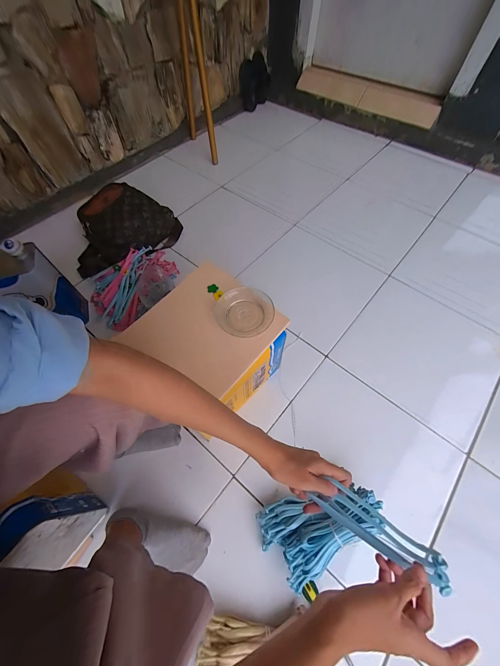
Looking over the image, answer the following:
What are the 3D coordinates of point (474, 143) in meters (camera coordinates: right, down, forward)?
(0.937, -0.792, 1.093)

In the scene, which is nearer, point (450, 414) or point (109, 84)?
point (450, 414)

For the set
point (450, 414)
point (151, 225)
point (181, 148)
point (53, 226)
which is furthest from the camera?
point (181, 148)

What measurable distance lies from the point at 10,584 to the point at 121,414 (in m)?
0.248

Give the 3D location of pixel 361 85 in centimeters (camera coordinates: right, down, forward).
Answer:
(51.3, -114.2, 120.4)

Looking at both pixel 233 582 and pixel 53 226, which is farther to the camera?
pixel 53 226

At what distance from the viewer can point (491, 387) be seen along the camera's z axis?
27.34 inches

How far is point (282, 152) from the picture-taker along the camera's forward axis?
1.177 metres

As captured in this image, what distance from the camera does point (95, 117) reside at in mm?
941

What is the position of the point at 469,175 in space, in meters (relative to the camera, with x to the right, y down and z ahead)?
(0.917, -0.659, 1.093)

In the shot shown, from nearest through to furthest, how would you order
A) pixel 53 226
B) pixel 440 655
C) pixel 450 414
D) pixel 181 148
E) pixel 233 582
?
pixel 440 655 < pixel 233 582 < pixel 450 414 < pixel 53 226 < pixel 181 148

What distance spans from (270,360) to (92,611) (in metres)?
0.440

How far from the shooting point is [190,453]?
2.060ft

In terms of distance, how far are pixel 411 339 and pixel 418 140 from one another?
997 mm

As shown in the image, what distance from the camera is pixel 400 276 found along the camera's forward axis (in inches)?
34.38

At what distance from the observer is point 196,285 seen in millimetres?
598

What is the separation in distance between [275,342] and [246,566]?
0.446 metres

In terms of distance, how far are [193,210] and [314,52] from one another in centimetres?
93.8

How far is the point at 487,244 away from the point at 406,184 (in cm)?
39.8

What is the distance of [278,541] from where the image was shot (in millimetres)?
522

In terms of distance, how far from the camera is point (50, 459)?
304 mm

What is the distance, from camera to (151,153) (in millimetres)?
1126

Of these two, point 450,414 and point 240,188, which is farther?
point 240,188
